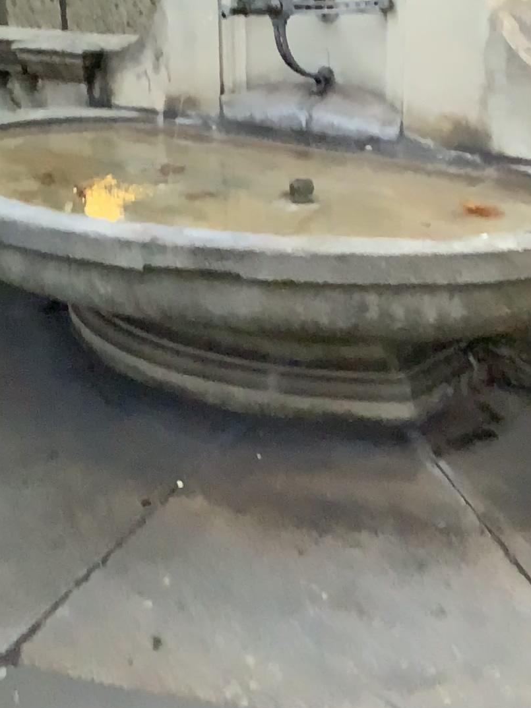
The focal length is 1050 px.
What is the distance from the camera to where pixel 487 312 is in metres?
2.76

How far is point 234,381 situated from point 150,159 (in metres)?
1.48

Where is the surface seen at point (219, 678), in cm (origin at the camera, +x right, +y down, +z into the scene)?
(-10, 70, 238)

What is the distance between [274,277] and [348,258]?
201mm

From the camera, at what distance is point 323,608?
8.53 ft

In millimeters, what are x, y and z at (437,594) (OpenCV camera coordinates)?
(421, 584, 2636)

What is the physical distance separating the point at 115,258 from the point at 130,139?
1.99 meters

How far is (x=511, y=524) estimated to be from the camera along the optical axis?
115 inches

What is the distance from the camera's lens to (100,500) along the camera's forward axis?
308 cm

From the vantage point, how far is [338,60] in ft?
12.9

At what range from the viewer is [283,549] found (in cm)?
283

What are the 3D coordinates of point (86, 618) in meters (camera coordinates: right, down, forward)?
(-0.43, 0.62, 2.58)

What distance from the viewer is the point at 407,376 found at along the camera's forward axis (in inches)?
138

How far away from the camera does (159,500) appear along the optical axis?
3.08 meters

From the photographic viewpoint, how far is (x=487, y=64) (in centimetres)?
348
